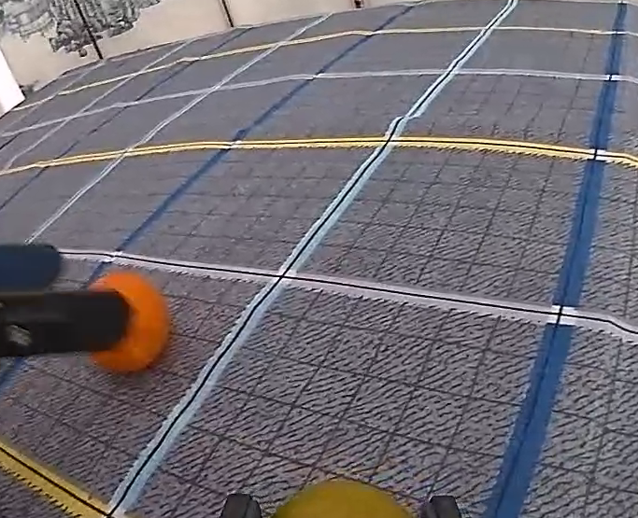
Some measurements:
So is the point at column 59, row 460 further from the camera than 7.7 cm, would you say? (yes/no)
yes
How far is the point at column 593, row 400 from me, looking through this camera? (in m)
0.138 m
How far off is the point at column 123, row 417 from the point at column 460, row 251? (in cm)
13.2 cm
